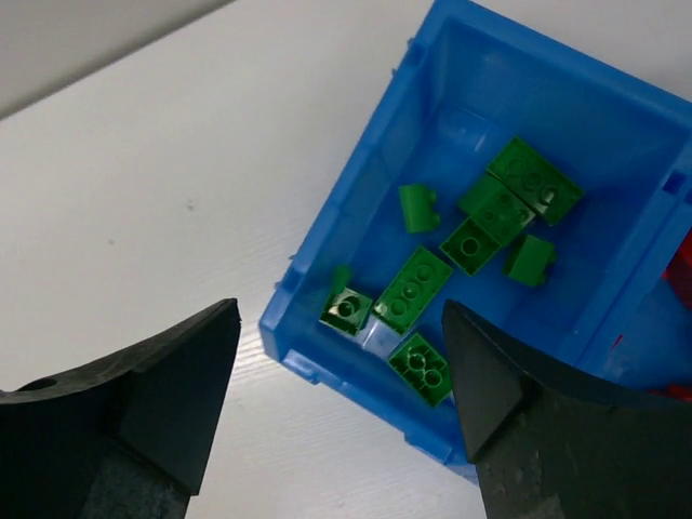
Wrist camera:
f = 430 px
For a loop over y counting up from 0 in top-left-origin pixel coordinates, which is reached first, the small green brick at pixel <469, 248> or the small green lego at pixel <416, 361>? the small green brick
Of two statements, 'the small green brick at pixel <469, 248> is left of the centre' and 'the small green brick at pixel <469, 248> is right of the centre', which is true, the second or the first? the second
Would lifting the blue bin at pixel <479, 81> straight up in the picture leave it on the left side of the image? no
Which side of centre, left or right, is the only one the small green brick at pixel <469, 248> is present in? right
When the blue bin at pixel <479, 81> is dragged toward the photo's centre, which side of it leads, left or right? left
